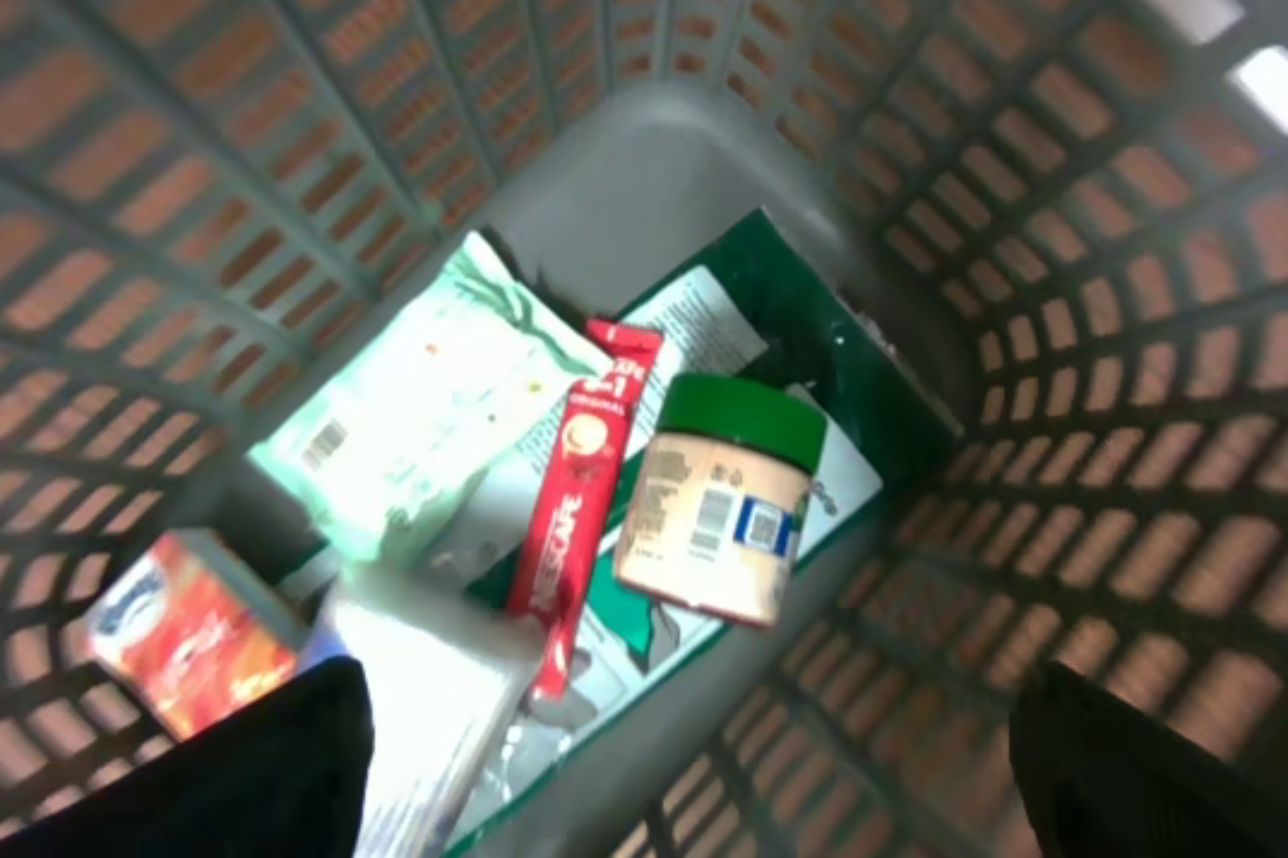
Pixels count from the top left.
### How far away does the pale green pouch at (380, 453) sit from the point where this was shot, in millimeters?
315 mm, roughly.

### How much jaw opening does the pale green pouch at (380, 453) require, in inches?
2.8 in, roughly.

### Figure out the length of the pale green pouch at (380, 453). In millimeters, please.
About 129 mm, I think.

